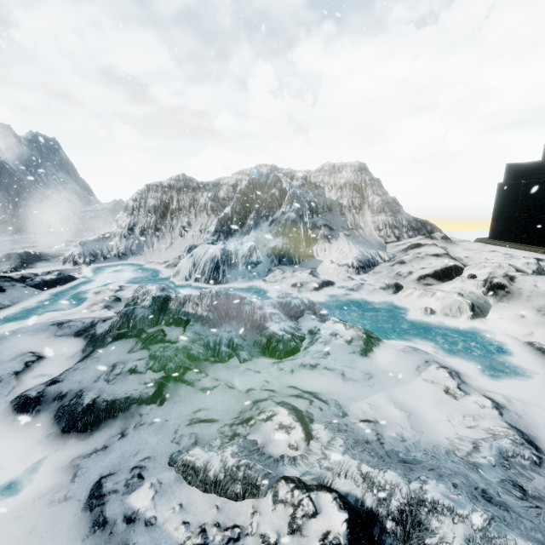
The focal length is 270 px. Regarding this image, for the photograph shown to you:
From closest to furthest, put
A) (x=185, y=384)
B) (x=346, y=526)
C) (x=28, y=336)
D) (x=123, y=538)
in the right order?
(x=346, y=526)
(x=123, y=538)
(x=185, y=384)
(x=28, y=336)

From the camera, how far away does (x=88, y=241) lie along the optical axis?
54.1 ft

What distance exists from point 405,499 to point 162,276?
12095 millimetres

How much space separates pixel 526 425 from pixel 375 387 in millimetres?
2053

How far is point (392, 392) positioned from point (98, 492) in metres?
4.32

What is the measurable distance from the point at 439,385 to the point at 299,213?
12017mm

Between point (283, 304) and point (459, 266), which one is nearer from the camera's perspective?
point (283, 304)

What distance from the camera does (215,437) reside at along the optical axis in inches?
143

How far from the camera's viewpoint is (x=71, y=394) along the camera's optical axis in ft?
14.7

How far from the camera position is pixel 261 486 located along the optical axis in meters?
2.88

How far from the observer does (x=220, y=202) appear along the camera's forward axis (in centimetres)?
1928

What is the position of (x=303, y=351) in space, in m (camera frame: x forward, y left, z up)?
(5.82, -0.66, -1.68)

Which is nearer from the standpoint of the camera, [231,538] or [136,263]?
[231,538]

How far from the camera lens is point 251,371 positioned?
16.9 feet

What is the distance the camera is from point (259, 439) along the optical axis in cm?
350

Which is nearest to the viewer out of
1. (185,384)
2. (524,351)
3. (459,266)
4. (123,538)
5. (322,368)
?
(123,538)

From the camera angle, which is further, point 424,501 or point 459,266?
point 459,266

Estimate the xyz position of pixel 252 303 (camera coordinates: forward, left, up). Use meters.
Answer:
(6.60, 0.48, -0.75)

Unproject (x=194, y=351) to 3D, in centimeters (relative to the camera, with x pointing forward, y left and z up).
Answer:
(531, 152, -154)

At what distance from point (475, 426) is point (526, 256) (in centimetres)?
951

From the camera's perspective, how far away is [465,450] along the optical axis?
3.50 meters

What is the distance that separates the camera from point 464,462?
330cm

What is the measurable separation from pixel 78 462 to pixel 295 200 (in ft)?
47.8
